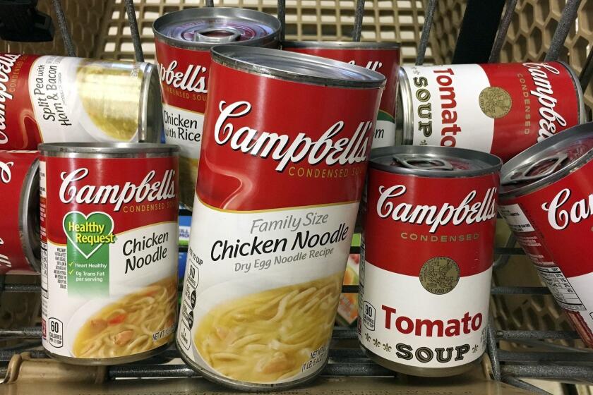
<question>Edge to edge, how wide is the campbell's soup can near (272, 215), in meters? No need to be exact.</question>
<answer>0.07 m</answer>
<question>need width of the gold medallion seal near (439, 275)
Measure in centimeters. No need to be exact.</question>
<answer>2 cm</answer>
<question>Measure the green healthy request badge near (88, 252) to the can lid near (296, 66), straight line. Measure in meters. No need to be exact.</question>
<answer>0.13 m</answer>
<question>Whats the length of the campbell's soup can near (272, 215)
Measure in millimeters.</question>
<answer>148 mm</answer>
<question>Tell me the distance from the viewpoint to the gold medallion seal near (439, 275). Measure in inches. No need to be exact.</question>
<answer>15 in</answer>
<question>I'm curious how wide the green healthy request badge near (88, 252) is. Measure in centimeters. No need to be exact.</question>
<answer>2 cm</answer>
